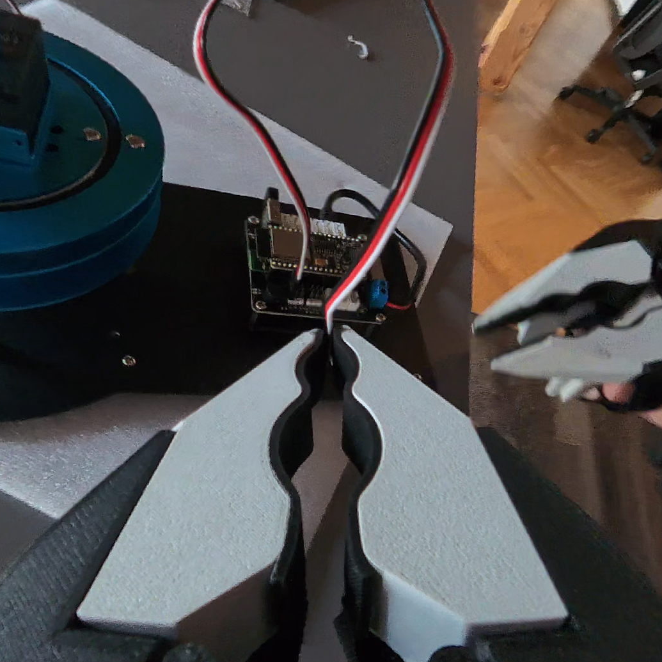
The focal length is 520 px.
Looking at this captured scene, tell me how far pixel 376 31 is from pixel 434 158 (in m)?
0.179

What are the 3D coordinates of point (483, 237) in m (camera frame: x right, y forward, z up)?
(0.658, 2.240, 0.376)

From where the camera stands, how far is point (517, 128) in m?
2.956

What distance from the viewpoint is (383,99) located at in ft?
1.472

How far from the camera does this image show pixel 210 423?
9.6 cm

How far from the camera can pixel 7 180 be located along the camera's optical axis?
0.556 ft

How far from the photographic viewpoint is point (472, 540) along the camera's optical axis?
0.071 m

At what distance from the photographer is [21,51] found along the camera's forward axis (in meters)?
0.167

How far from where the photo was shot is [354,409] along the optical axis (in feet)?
0.342

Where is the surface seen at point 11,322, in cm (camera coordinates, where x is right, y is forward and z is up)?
(-13.1, 21.5, 0.1)

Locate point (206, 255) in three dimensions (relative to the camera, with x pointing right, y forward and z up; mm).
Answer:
(-64, 272, 36)

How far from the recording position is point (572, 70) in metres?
3.793

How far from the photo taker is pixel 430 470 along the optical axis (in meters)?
0.084
